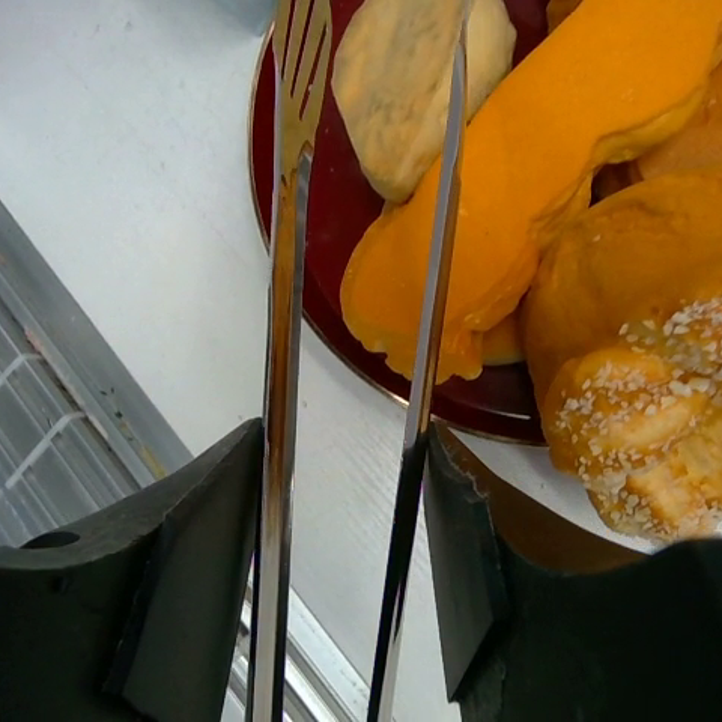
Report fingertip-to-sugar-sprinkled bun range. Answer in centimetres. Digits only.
9.2
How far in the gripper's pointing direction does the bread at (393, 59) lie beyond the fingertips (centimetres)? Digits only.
17.9
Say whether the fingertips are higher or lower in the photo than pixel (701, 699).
higher
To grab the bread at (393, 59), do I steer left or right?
right
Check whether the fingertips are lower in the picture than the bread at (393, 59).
yes
